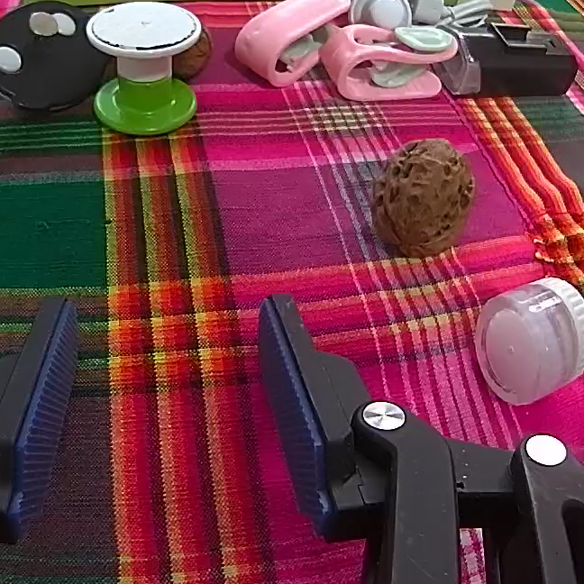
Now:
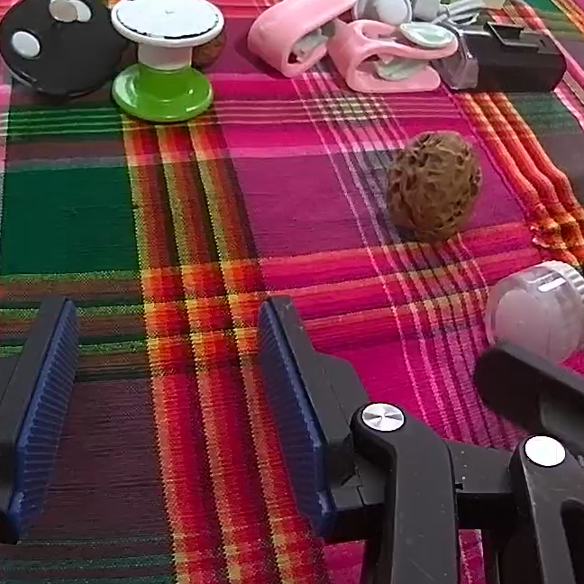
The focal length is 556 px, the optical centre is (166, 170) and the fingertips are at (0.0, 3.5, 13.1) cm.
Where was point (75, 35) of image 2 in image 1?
[58, 49]
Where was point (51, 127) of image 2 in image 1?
[32, 141]
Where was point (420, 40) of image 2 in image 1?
[416, 44]
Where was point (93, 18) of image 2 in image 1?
[76, 31]
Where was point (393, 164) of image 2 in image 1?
[380, 175]
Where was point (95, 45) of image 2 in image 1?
[78, 58]
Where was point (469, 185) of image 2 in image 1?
[458, 196]
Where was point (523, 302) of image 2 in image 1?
[512, 325]
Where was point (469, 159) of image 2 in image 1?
[459, 168]
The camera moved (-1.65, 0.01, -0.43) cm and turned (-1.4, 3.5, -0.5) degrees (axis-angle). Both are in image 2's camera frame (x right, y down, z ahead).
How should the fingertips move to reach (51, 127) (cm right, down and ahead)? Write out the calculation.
Match in image 1: (32, 141)
Lens distortion: small
Without the rotation = (32, 141) rotated by (1.4, -3.5, 0.5) degrees = (-4, 125)
Parallax in x = -4 - 51 = -55 px
Pixels from centre = -4 - 166 = -170 px
Depth = (focal length * move right - pixels from centre * move ahead) / parallax = (556 * (-1.65) - (-170) * (-0.43)) / (-55) = (-917.4 - 73.1) / (-55) = -990.5 / (-55) = 18.0 cm
Right of the camera = (x - centre x) * depth / focal length = (51 - 166) * 18.0 / 556 = -3.7 cm
Down from the camera = (y - centre y) * depth / focal length = (127 - 170) * 18.0 / 556 = -1.4 cm
From the fingertips = (right, down, depth) - fingertips = (-3.7, -1.4, 18.0) - (0.0, 3.5, 13.1) = (-3.7, -4.9, 4.9) cm
Between the fingers? no
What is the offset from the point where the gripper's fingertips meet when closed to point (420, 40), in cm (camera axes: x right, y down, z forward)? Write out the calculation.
Match in image 1: (416, 44)
Lens distortion: too large to triangulate
Depth by eye ~ 18.1 cm
Right of the camera ~ 9.1 cm
Down from the camera ~ -4.7 cm
From the fingertips = (right, down, depth) - fingertips = (9.1, -4.7, 18.1) - (0.0, 3.5, 13.1) = (9.1, -8.2, 5.0) cm
Between the fingers? no
